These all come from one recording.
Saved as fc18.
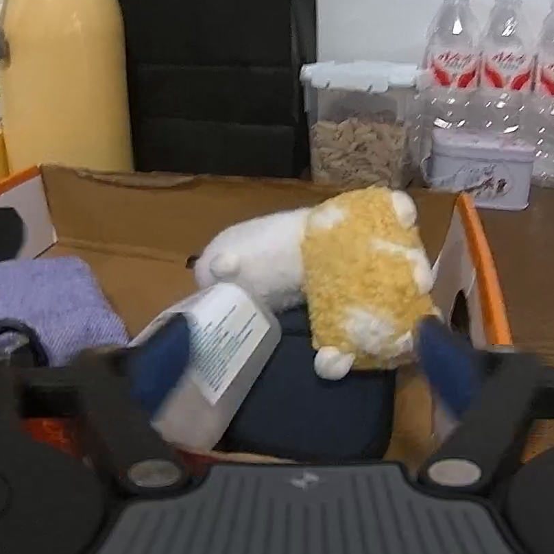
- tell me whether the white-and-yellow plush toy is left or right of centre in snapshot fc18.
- right
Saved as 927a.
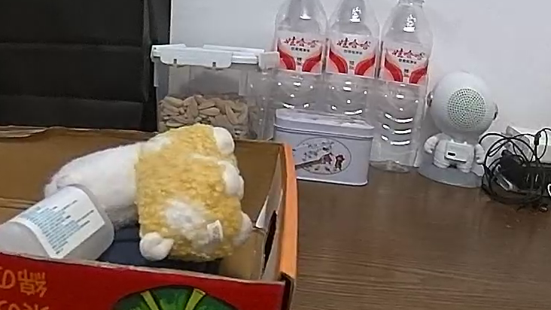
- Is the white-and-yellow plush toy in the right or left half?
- left
